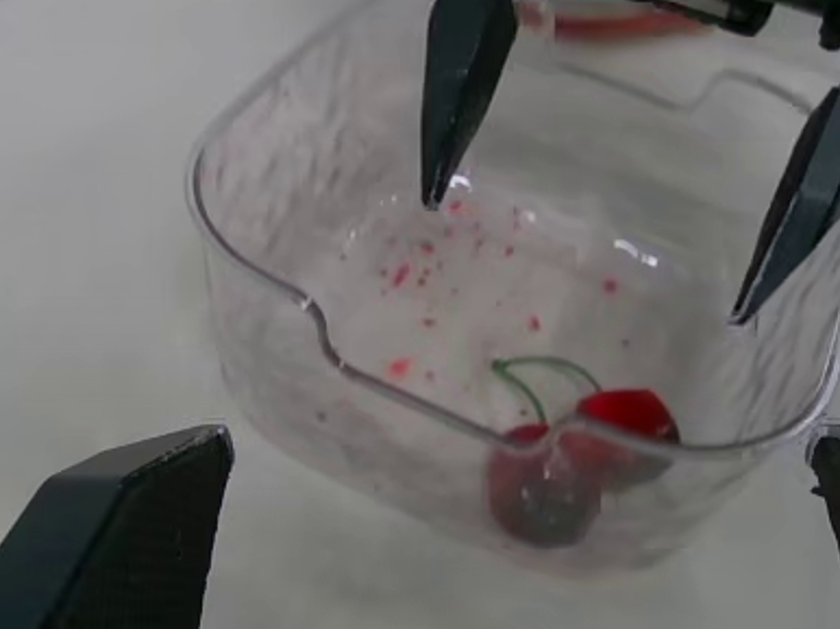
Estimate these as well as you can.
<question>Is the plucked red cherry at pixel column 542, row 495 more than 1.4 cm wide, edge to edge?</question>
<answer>Yes</answer>
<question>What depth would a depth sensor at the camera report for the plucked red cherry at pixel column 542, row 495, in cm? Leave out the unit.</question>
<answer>21.8</answer>
